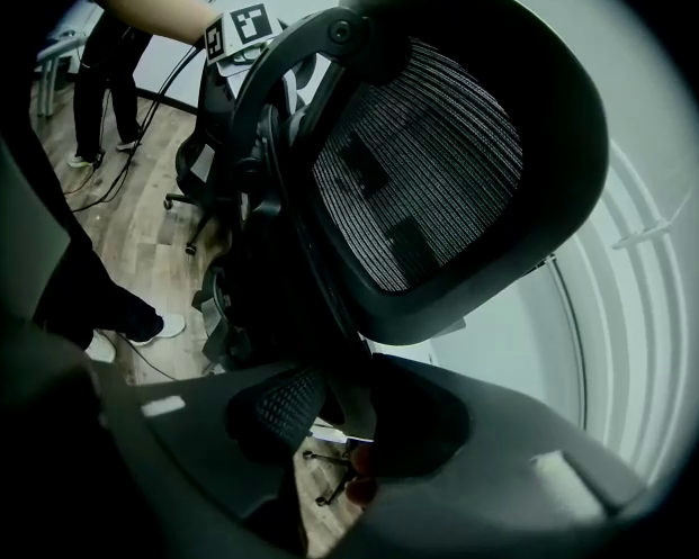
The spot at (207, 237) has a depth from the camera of 90.8 centimetres.
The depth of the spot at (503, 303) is 92.1 centimetres.
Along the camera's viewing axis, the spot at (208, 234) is 92.0 centimetres out.
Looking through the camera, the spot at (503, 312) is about 91.6 centimetres away.
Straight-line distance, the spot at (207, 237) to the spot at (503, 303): 202.5 centimetres.
